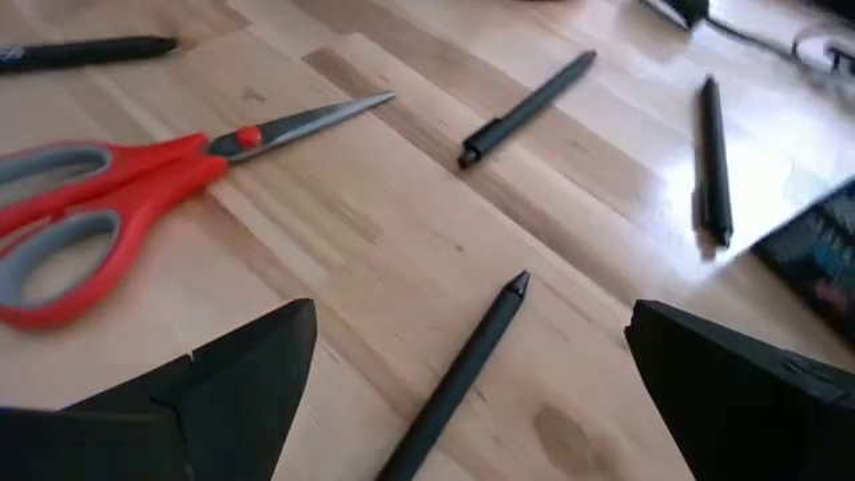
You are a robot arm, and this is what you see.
### If this photo were flipped vertically, would the scissors at column 111, row 201 appear on the right or left side of the gripper?
left

### A person stands in front of the camera, facing it. Which of their hands, right or left, is nearer to the scissors at column 111, row 201?
right

